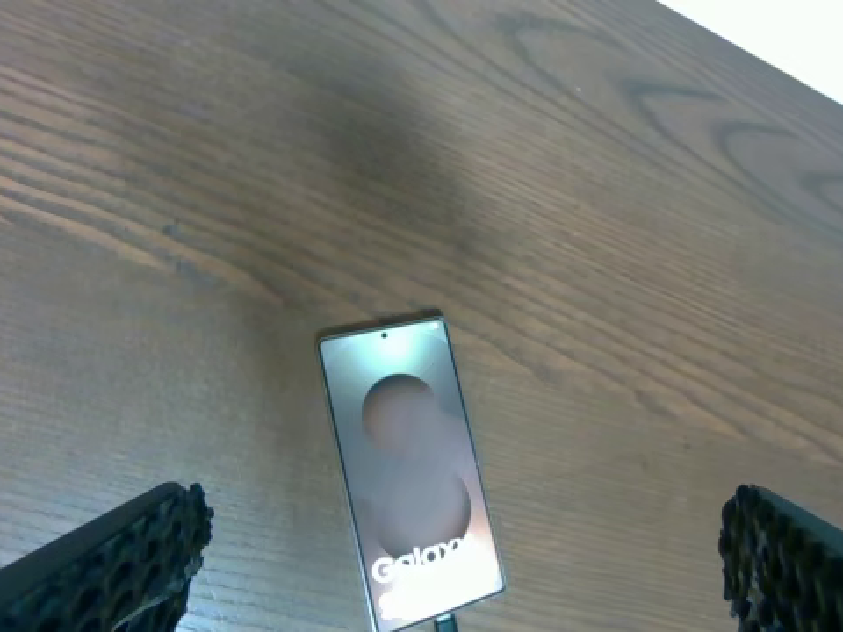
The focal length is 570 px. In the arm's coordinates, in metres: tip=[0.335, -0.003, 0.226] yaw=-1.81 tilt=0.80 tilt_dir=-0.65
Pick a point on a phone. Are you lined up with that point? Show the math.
Phone: pixel (397, 409)
Going straight down, the gripper lands at: (299, 482)
Error right in the image ~ 0.050 m
Error up in the image ~ 0.040 m
Image right, in the arm's axes = (cos(yaw), sin(yaw)) = (cos(-1.81), sin(-1.81)) = (-0.237, -0.972)
Image up, in the arm's axes = (-sin(yaw), cos(yaw)) = (0.972, -0.237)
Move = error right * image right + error up * image up = 0.050 * (-0.237, -0.972) + 0.040 * (0.972, -0.237) = (0.027, -0.058) m
New position = tip + move = (0.335, -0.003) + (0.027, -0.058) = (0.362, -0.061) m
Length of the move = sqrt(0.027**2 + (-0.058)**2) = 0.064 m
Lined up (within 0.02 m)? 0.064 >= 0.02, so no
